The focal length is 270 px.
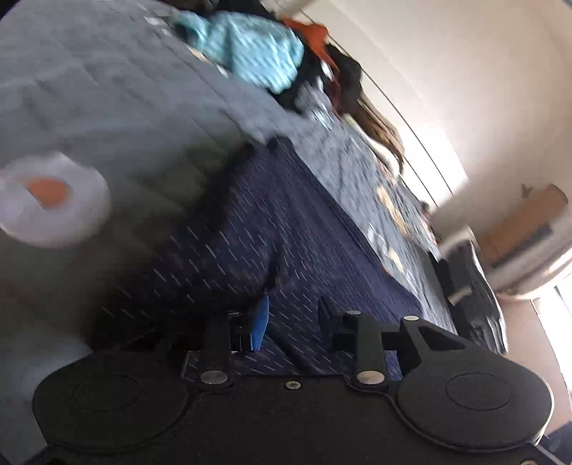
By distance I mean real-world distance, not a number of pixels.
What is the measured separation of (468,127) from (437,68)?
21.29 inches

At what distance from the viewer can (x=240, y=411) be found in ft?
0.163

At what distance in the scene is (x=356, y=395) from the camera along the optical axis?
0.180 ft

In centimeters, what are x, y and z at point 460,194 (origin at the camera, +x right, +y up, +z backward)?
(139.3, 34.8, -188.4)

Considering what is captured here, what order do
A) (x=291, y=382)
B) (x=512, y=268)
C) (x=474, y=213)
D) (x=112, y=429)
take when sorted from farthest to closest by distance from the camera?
1. (x=474, y=213)
2. (x=512, y=268)
3. (x=291, y=382)
4. (x=112, y=429)

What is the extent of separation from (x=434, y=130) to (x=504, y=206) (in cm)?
90.1

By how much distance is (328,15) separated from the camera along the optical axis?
129.8 cm

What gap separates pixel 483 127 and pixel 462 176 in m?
0.481

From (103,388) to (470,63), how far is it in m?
2.404

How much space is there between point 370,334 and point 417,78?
6.678 feet

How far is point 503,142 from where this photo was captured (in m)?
1.711

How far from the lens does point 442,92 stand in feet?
5.098

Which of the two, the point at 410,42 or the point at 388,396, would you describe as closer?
the point at 388,396

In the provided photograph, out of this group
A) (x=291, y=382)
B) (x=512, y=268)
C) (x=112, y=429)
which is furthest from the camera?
(x=512, y=268)

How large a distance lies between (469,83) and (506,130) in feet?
1.901

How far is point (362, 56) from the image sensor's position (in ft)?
4.767

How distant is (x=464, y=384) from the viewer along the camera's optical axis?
50 millimetres

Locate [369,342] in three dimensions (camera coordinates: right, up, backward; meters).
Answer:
(0.024, -0.034, -0.079)

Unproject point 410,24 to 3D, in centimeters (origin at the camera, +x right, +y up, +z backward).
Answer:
(82.6, 149.0, -129.1)

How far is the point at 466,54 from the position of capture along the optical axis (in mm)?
1365

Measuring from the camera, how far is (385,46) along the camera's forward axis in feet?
4.602

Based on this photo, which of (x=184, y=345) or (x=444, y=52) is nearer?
(x=184, y=345)

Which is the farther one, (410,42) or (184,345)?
(410,42)
